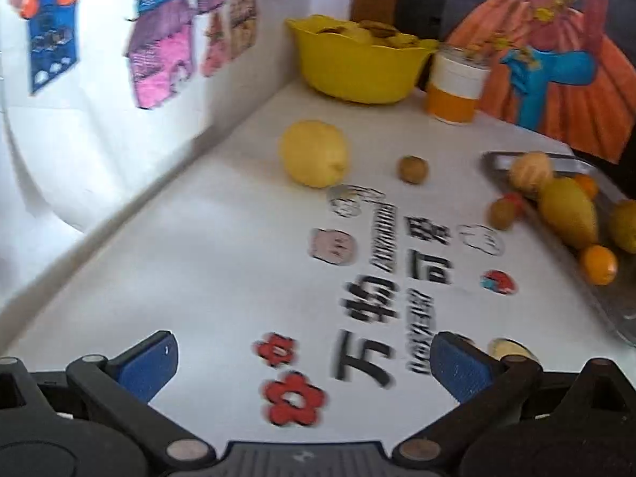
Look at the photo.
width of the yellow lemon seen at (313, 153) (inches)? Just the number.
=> 2.2
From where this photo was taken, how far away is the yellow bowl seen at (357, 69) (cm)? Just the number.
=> 45.8
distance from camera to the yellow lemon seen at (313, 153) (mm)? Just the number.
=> 300
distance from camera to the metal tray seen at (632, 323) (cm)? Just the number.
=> 23.4
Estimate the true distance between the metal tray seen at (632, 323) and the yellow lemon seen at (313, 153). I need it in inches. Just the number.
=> 11.8
